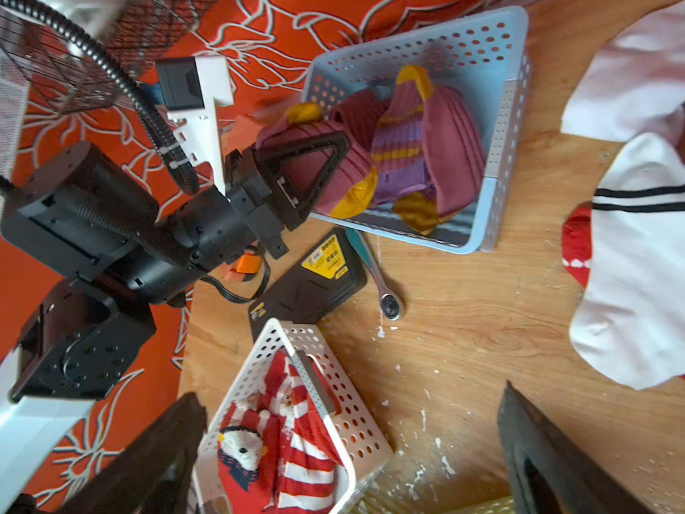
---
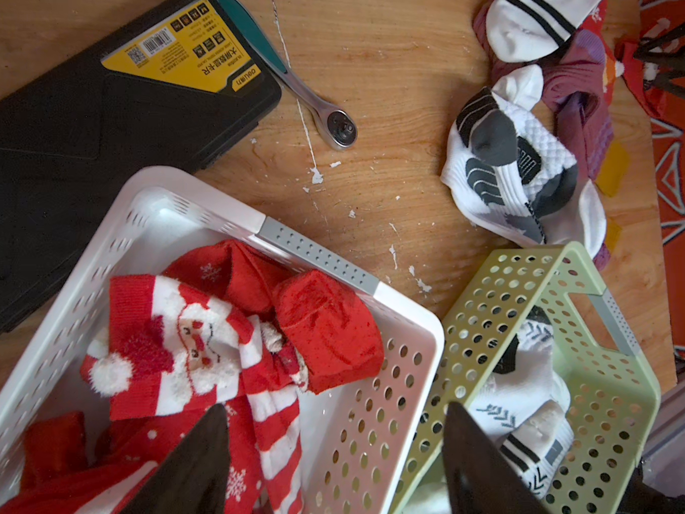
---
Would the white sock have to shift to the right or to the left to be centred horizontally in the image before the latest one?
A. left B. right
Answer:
A
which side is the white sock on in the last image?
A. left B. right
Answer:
B
